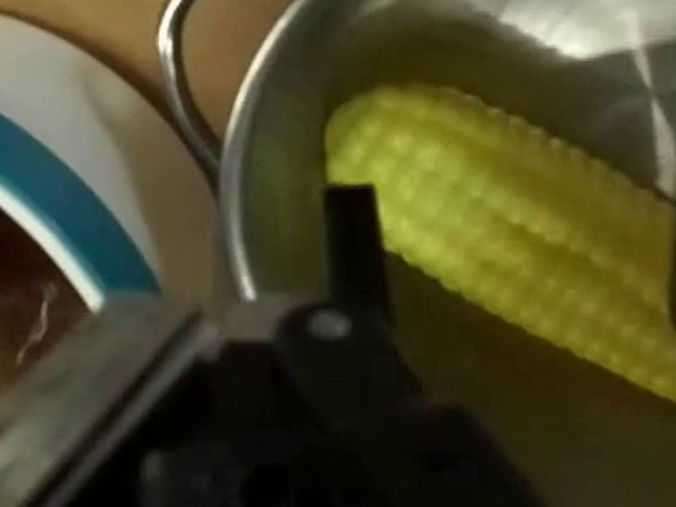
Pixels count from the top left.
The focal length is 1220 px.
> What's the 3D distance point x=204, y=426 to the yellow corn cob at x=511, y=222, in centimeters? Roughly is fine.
9 centimeters
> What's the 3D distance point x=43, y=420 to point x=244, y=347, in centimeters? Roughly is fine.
2 centimeters
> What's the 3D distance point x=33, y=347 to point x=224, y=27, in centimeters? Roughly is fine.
7 centimeters
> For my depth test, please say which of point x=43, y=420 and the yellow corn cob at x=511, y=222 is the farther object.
The yellow corn cob at x=511, y=222
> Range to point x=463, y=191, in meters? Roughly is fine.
0.20 meters
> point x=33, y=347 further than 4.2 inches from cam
Yes
